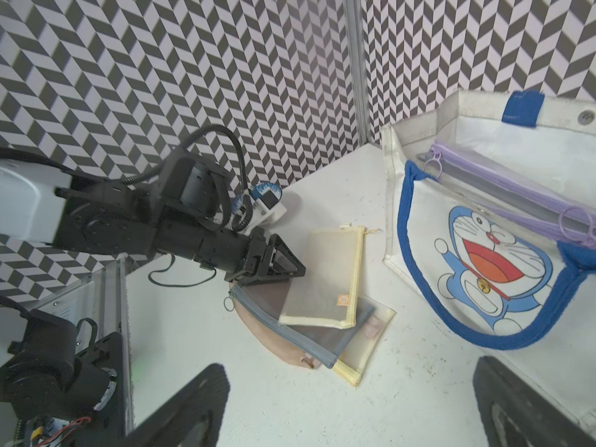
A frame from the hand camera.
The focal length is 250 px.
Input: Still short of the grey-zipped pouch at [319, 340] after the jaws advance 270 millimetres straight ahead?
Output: no
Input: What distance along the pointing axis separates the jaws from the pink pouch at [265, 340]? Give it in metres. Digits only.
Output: 0.219
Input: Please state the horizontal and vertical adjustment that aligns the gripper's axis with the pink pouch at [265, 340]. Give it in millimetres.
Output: left 117; down 229
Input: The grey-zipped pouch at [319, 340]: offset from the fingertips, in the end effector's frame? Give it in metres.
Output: left 0.030; down 0.218; forward 0.211
